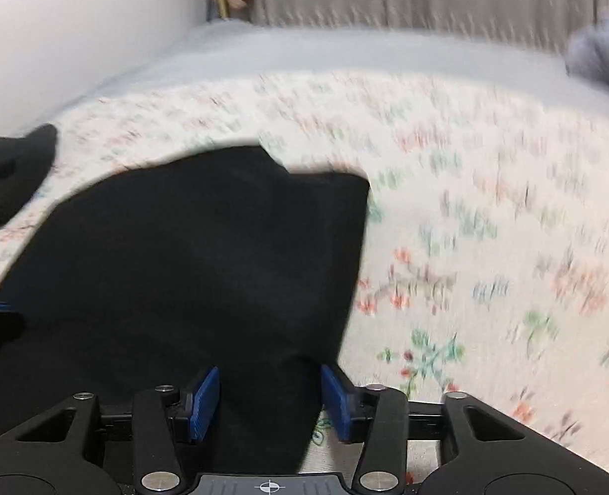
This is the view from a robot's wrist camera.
(1) Estimate depth: pixel 18,376.
A: 3.1 in B: 5.6 in
Solution: B
(2) Estimate depth: pixel 375,277.
A: 8.2 in B: 4.3 in C: 2.3 in
Solution: A
(3) Estimate depth: pixel 505,13.
A: 58.7 in B: 12.3 in C: 26.9 in D: 5.7 in
Solution: A
(4) Estimate depth: pixel 452,188.
A: 21.3 in B: 10.8 in C: 5.5 in D: 2.8 in
Solution: B
(5) Estimate depth: pixel 32,22.
A: 91.9 in B: 44.4 in C: 21.4 in
Solution: B
(6) Estimate depth: pixel 550,131.
A: 3.2 in B: 30.5 in C: 14.3 in D: 6.7 in
Solution: C
(7) Please estimate how far pixel 505,13 lies from pixel 520,156.
A: 48.0 in B: 74.1 in
Solution: B
